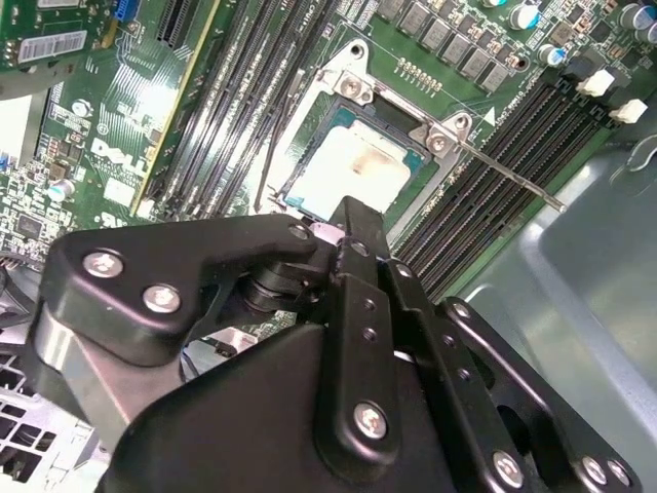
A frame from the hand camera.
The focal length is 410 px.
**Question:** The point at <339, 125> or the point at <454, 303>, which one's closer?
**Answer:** point at <454, 303>

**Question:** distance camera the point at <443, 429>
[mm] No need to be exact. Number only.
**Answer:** 78

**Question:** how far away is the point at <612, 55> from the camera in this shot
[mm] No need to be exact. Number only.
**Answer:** 168

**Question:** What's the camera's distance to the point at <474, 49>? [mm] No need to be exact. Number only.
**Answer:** 162

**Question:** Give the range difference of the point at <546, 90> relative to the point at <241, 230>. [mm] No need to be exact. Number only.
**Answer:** 68

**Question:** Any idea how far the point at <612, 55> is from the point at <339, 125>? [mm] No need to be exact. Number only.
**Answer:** 117

